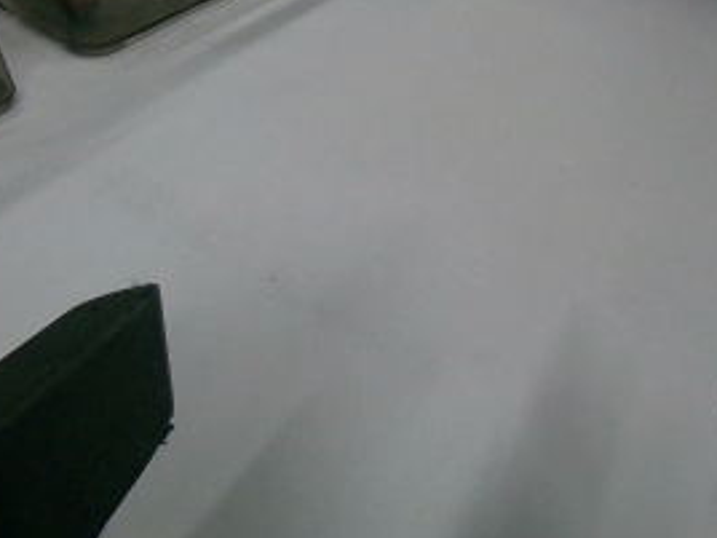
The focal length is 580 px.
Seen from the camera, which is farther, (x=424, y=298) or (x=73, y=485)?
(x=424, y=298)

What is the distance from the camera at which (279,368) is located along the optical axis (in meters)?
0.14

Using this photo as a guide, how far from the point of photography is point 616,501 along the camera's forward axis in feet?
0.40

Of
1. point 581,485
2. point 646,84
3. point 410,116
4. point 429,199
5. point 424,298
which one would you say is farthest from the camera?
point 646,84

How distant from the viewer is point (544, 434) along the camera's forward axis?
129mm

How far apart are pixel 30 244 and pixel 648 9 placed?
282mm

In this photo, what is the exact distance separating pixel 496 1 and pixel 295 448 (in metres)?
0.22

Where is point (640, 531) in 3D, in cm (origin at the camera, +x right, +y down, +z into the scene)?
(5.9, 5.5, 11.7)

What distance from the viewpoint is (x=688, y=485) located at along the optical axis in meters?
0.12

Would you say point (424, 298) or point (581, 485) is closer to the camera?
point (581, 485)

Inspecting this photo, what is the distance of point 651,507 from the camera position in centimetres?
12.1

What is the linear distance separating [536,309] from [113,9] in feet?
0.54

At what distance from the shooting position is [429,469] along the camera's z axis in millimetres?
122

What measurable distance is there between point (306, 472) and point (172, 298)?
5.4cm

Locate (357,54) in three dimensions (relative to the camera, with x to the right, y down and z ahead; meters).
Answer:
(0.000, -0.081, 0.219)

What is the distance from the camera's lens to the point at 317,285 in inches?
5.91

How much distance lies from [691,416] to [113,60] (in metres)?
0.21

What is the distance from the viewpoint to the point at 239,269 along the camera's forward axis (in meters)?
0.15

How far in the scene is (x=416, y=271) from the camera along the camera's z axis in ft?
0.51

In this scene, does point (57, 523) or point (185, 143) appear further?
point (185, 143)

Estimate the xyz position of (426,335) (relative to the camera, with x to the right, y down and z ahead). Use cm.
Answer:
(1.7, 1.7, 14.4)

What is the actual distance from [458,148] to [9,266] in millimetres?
132

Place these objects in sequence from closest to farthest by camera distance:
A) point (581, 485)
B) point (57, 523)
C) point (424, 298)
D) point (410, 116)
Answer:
point (57, 523)
point (581, 485)
point (424, 298)
point (410, 116)
